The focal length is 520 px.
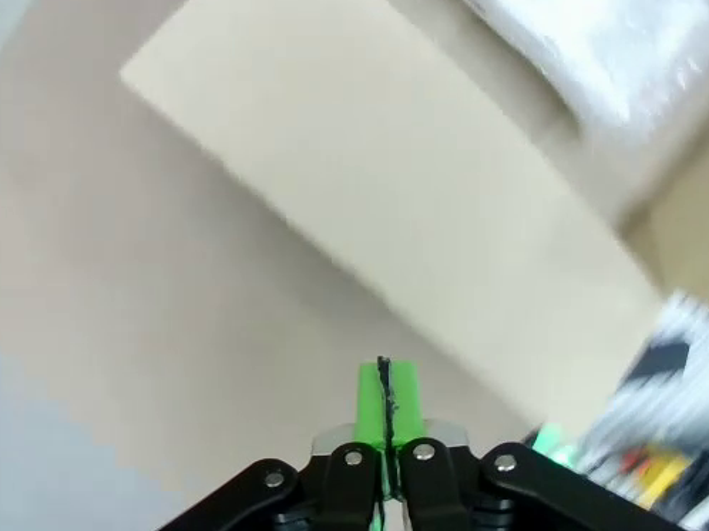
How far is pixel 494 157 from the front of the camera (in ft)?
0.865

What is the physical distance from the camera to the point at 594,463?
2.157 ft

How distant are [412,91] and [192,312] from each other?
270mm

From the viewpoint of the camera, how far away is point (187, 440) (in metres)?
0.468

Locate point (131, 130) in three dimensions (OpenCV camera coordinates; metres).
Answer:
(-0.173, -0.104, 0.366)

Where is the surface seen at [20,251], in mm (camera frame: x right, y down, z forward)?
(-300, -10, 398)

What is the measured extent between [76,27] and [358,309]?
32.6 centimetres

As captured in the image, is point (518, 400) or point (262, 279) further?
point (262, 279)

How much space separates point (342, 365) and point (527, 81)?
0.277m

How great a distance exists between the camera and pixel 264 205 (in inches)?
15.36

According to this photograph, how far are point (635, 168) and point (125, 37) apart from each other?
0.422m

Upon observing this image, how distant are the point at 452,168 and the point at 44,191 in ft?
1.101

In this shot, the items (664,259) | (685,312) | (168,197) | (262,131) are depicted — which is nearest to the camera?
(262,131)

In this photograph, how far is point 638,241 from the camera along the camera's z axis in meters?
0.380

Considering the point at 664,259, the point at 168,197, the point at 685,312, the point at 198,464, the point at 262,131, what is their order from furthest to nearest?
the point at 685,312 > the point at 198,464 > the point at 168,197 > the point at 664,259 > the point at 262,131

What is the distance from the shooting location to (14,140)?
1.192 ft

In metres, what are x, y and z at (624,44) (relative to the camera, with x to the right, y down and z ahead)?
(0.186, -0.149, 0.297)

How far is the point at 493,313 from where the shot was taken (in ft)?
0.879

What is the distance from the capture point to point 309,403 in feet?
1.487

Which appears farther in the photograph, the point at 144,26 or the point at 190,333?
the point at 190,333

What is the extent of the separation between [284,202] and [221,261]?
0.611 ft

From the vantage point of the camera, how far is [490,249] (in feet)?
0.869

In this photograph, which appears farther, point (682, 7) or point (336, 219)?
point (682, 7)
